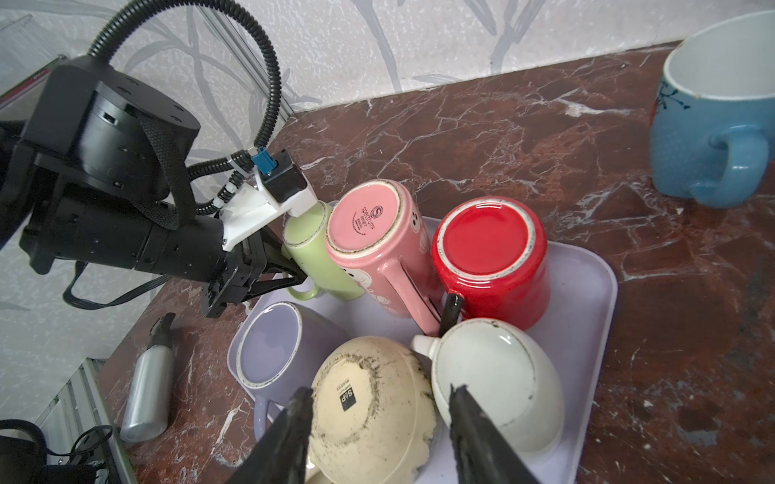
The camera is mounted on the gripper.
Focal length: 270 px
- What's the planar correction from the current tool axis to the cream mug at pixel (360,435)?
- Left 0.3 inches, down 3.5 inches
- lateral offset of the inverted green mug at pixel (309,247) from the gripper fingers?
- Left 2.5 inches
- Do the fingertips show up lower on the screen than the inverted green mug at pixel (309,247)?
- Yes
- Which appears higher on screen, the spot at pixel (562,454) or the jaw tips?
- The jaw tips
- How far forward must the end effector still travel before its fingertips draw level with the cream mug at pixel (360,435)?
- 1.6 inches
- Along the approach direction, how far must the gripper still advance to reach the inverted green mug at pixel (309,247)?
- 6.9 inches
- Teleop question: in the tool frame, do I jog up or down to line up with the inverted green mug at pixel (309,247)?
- Down
